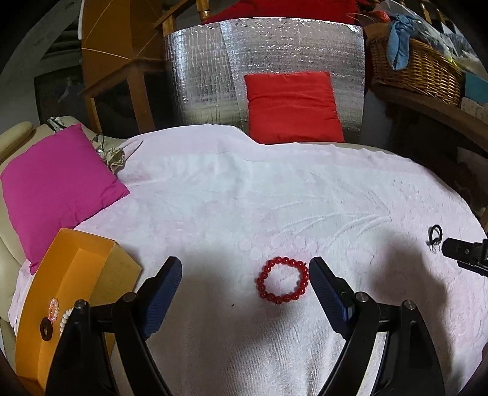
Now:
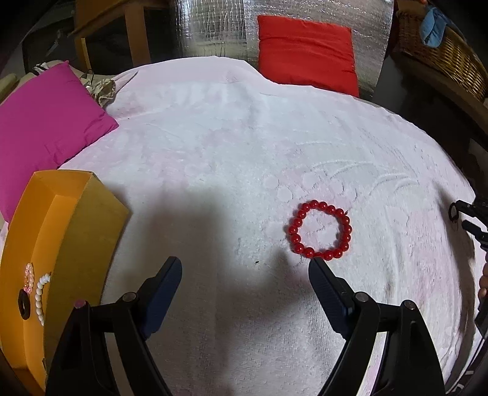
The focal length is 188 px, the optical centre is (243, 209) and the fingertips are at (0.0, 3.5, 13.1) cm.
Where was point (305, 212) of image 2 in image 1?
[270, 267]
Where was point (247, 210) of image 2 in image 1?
[228, 268]
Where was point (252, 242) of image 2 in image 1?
[230, 291]
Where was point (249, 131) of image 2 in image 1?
[233, 201]
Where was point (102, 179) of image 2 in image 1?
[120, 242]
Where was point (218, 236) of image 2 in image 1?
[206, 287]
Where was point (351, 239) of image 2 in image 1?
[308, 285]
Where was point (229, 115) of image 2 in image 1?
[218, 186]
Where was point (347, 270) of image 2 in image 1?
[304, 308]
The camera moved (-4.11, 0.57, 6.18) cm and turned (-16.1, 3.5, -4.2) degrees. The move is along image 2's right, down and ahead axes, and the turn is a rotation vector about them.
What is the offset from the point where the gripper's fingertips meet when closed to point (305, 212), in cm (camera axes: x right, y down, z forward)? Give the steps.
In image 1: (270, 267)
Lens distortion: small
With the camera's turn undone = (270, 267) rotated by (16.1, -3.5, 4.2) degrees = (255, 214)
Shift in x = 255 - 305 = -50 px
Pixels from centre = 255 - 243 = 12 px
Depth = (focal length * move right - pixels from centre * move ahead) / shift = (188 * (-4.11) - 12 * 6.18) / (-50) = (-772.68 - 74.16) / (-50) = -846.84 / (-50) = 16.9 cm
Right of the camera: about 5.8 cm
Down from the camera: about 0.3 cm
Offset = (right, down, depth) - fingertips = (5.8, 0.3, 16.9) - (0.0, 3.5, 13.1) = (5.8, -3.2, 3.8) cm
Between the fingers? no
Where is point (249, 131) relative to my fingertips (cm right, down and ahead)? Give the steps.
In image 1: (233, 201)
Lens distortion: small
With the camera's turn undone = (233, 201) rotated by (16.1, -3.5, 4.2) degrees = (223, 145)
Shift in x = 223 - 249 = -26 px
Pixels from centre = 223 - 243 = -20 px
Depth = (focal length * move right - pixels from centre * move ahead) / shift = (188 * (-4.11) - (-20) * 6.18) / (-26) = (-772.68 - (-123.6)) / (-26) = -649.08 / (-26) = 25.0 cm
Right of the camera: about 0.9 cm
Down from the camera: about -11.1 cm
Offset = (right, down, depth) - fingertips = (0.9, -11.1, 25.0) - (0.0, 3.5, 13.1) = (0.9, -14.6, 11.9) cm
Between the fingers? no
